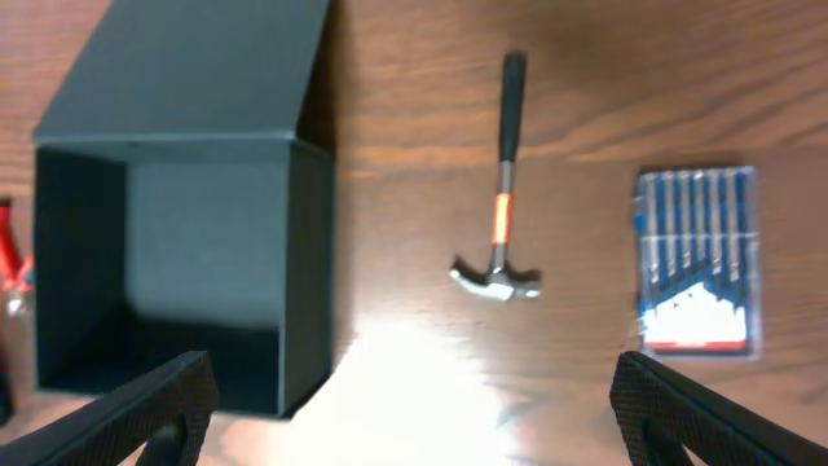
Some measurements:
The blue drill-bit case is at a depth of 0.293 m.
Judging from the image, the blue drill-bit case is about 0.131 m long.
